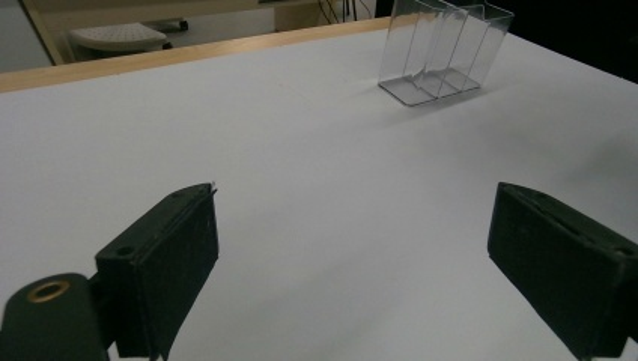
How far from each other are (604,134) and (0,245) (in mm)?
527

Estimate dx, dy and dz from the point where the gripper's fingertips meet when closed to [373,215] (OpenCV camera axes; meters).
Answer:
(0.030, 0.018, 0.127)

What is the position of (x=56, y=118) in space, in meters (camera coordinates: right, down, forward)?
(-0.240, -0.057, 0.296)

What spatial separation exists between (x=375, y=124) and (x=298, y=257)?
0.173 m

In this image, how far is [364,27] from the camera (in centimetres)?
57.9

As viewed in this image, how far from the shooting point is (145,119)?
0.998 ft

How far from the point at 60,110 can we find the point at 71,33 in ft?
5.657

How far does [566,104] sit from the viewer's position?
1.274 feet

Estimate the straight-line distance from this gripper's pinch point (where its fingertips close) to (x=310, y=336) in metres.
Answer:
0.099

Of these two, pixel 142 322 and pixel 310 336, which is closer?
pixel 142 322

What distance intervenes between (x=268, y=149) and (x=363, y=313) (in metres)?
0.160

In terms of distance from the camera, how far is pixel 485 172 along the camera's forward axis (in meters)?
0.286

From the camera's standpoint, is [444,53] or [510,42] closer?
[444,53]

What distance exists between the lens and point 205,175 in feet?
0.844

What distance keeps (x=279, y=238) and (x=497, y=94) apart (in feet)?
1.091

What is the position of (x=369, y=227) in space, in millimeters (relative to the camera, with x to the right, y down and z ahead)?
(35, 33, 232)

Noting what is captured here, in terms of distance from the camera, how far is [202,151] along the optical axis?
10.94 inches

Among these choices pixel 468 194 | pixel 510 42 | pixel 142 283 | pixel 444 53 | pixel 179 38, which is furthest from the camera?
pixel 179 38

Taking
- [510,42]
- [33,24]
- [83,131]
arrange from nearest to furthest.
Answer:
1. [83,131]
2. [510,42]
3. [33,24]

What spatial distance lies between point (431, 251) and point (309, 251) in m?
0.082

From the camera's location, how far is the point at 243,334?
173 mm

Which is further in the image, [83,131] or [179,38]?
[179,38]

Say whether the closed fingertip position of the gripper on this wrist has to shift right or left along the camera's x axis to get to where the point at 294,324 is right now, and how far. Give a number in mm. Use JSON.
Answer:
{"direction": "left", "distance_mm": 23}

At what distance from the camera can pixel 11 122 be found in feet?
0.939

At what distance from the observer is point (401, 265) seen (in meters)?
0.211

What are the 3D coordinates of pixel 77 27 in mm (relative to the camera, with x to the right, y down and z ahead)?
(-856, -542, 1146)

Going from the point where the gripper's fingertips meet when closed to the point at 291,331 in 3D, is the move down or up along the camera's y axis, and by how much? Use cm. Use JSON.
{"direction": "down", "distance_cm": 7.4}
